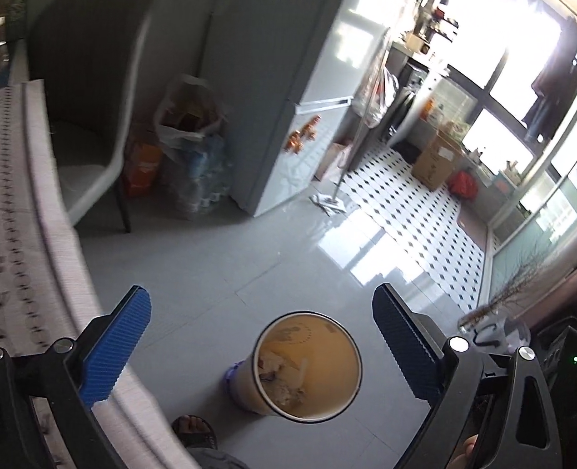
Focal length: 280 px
Query: In this picture, how far from the camera is point (250,103)? (Unit: cm)
Result: 94.7 centimeters.
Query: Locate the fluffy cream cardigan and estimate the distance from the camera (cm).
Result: I can't spot any fluffy cream cardigan.
Query: Find the grey floor. Give the pixel, then the depth in cm.
Result: (308,366), 67.4 centimeters
